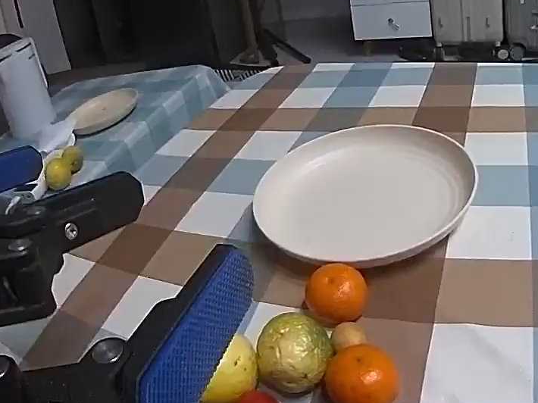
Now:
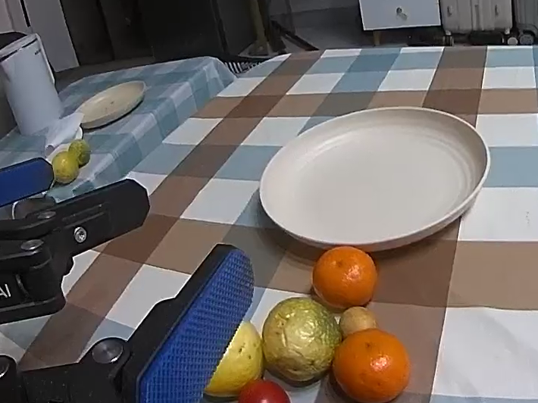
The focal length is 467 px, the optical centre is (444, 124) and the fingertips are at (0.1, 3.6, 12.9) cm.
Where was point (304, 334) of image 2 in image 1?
[297, 348]
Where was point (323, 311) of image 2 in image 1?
[315, 327]
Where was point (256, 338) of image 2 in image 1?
[251, 351]
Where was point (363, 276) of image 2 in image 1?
[354, 293]
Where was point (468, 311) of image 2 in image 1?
[455, 328]
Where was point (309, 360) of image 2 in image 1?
[302, 373]
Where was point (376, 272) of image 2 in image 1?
[366, 288]
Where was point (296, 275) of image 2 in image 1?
[289, 290]
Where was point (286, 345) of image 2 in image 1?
[280, 358]
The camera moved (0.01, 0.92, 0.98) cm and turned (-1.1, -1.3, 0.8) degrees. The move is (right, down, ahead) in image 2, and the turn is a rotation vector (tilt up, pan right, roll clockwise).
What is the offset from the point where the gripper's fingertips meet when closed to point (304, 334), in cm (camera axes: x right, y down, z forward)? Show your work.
Same point in image 1: (297, 348)
Lens distortion: too large to triangulate
Depth by eye ~ 21.8 cm
Right of the camera ~ -7.3 cm
Down from the camera ~ 11.0 cm
Offset = (right, down, depth) - fingertips = (-7.3, 11.0, 21.8) - (0.1, 3.6, 12.9) = (-7.4, 7.4, 8.9) cm
Between the fingers? no
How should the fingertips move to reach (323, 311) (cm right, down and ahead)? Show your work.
Same point in image 1: (315, 327)
Lens distortion: too large to triangulate
Depth by eye ~ 23.9 cm
Right of the camera ~ -6.8 cm
Down from the camera ~ 10.5 cm
Offset = (right, down, depth) - fingertips = (-6.8, 10.5, 23.9) - (0.1, 3.6, 12.9) = (-6.9, 6.9, 11.0) cm
Between the fingers? no
